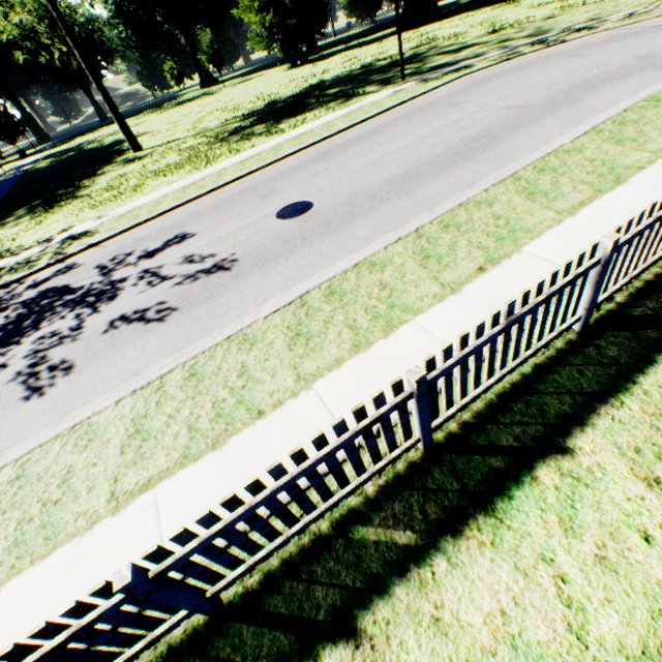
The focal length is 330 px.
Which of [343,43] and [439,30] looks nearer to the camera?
[439,30]

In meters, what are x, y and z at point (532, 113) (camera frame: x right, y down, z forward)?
(5.96, -6.45, 9.80)

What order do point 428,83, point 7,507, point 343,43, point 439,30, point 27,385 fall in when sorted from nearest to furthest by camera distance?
point 7,507
point 27,385
point 428,83
point 439,30
point 343,43

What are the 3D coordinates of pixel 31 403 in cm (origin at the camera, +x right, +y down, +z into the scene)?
(-544, 133, 602)

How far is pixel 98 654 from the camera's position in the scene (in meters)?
2.55

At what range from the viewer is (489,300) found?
15.6 ft

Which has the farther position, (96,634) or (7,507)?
(7,507)

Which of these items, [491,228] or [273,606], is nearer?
[273,606]

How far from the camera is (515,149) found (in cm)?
836

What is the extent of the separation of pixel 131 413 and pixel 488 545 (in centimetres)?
491

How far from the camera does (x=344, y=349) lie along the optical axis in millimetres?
4805

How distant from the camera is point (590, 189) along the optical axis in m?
6.05

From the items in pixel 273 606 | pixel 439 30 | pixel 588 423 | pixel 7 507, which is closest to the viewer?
pixel 273 606

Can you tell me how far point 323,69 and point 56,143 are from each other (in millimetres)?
58778

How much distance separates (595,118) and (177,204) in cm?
1303

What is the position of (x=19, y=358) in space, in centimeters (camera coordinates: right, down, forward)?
(-689, 61, 731)

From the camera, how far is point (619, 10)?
53.3ft

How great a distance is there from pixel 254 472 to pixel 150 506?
1.29m

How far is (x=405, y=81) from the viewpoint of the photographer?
17.5m

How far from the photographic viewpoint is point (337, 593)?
2.89 m

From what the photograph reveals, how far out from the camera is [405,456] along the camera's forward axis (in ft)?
11.7

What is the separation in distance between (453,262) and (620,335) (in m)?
2.46

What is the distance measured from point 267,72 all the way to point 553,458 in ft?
203
